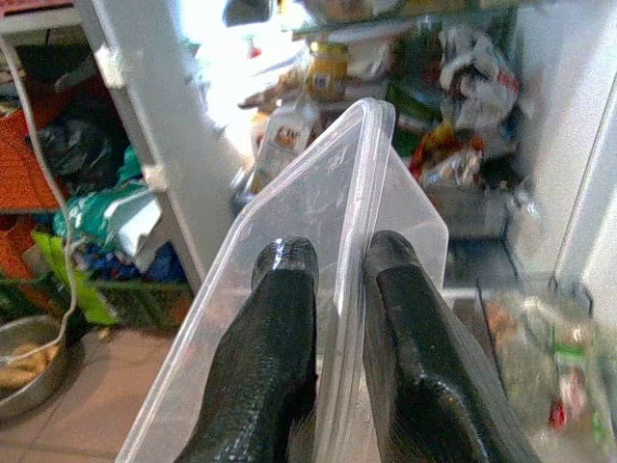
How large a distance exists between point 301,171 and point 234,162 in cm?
52.5

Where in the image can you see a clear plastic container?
(337,212)

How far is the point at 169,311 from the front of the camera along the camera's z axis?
3.020ft

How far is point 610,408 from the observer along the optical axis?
1.106 feet

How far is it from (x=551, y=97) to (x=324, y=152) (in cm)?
43.1

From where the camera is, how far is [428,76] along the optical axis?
2.011ft

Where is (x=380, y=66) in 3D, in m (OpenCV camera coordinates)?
(0.118, -0.262, 0.642)

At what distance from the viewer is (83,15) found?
40.5 centimetres

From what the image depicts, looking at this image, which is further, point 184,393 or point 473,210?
point 473,210

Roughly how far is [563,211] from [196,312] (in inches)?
16.44

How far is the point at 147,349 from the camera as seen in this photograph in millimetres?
1003

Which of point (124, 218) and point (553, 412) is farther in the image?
point (124, 218)

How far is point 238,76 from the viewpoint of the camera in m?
0.582

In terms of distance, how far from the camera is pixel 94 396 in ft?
3.008

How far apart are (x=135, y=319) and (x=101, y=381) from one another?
0.165 metres

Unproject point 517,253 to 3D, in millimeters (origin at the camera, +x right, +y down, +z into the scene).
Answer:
(305, 42, 566)

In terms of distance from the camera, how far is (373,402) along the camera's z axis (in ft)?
0.246

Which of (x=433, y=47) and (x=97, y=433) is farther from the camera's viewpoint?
(x=97, y=433)
